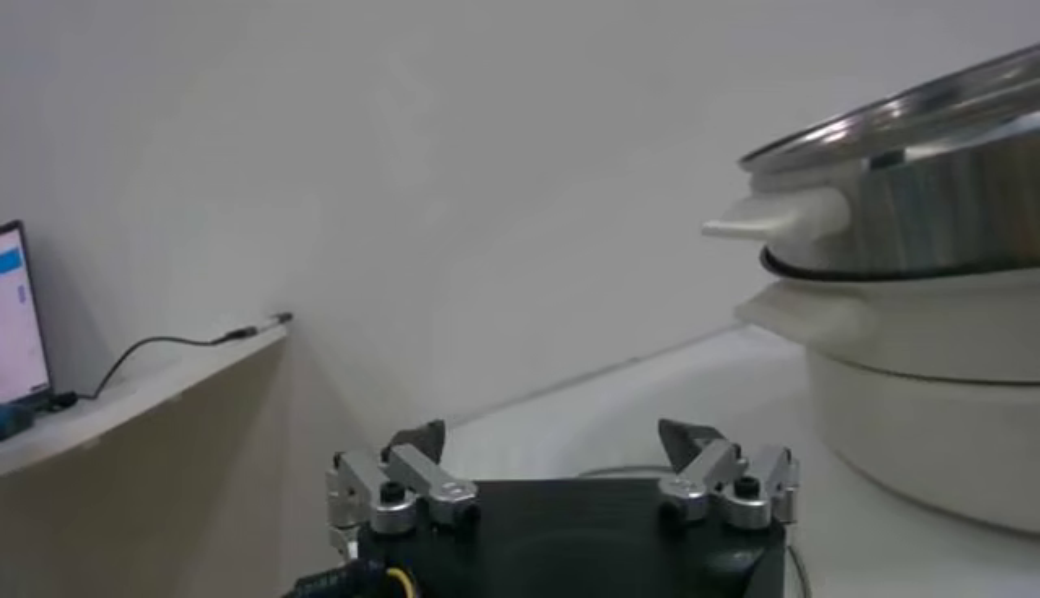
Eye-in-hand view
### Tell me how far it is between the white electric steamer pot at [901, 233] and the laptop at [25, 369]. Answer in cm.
92.6cm

